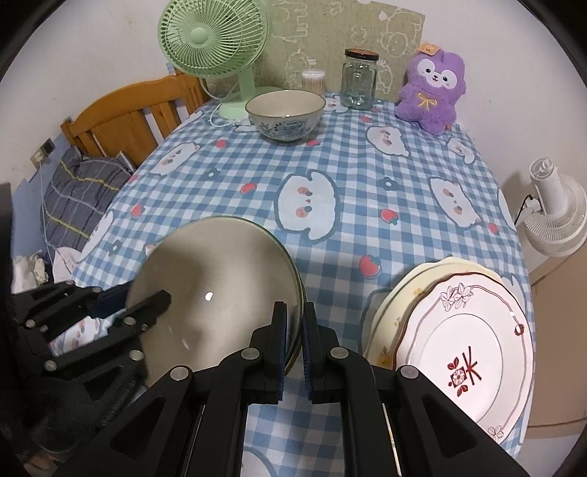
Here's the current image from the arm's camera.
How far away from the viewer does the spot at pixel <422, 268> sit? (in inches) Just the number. 7.2
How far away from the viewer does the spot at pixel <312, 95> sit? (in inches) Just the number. 12.6
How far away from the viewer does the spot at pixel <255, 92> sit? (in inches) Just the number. 16.3
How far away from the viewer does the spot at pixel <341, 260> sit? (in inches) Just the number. 9.1
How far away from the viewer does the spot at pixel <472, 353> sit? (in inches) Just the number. 5.7
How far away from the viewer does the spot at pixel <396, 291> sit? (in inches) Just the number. 6.8
